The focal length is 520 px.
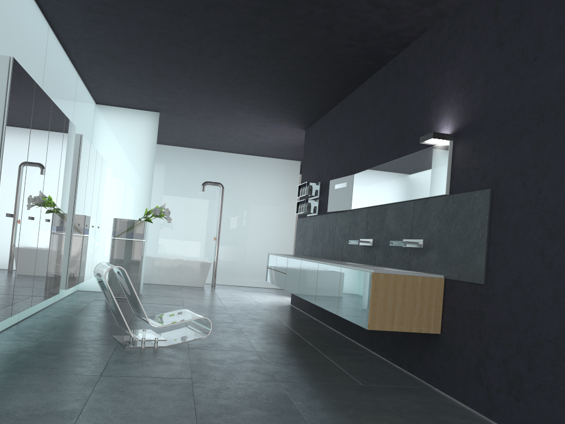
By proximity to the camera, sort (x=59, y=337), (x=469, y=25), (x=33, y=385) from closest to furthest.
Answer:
1. (x=33, y=385)
2. (x=469, y=25)
3. (x=59, y=337)

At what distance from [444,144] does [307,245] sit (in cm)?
532

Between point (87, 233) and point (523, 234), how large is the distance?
684 cm

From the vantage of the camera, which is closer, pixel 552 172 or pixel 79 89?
pixel 552 172

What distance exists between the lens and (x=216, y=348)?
19.4ft

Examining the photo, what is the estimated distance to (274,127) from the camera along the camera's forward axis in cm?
1142

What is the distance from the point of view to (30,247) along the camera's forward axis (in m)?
5.25

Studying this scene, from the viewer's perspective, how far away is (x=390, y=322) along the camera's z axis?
486 cm

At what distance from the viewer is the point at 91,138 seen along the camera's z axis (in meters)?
10.4

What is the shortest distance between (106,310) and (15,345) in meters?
2.92

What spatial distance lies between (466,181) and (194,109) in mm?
6814

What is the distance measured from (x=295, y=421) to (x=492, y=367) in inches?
65.8

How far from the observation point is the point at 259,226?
15.0 metres

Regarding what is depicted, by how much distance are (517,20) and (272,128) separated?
24.6 feet

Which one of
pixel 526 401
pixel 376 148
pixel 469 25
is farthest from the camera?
pixel 376 148

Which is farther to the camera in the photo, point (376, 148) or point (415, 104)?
point (376, 148)

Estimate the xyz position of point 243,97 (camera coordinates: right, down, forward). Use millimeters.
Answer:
(-687, -2015, 9282)

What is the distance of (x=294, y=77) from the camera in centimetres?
797

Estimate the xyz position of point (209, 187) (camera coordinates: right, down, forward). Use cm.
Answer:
(-207, -70, 1482)

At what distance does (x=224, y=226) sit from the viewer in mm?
14849

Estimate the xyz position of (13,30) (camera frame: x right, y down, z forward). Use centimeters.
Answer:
(-276, -186, 540)

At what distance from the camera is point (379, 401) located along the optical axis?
434cm

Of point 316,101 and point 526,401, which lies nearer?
point 526,401
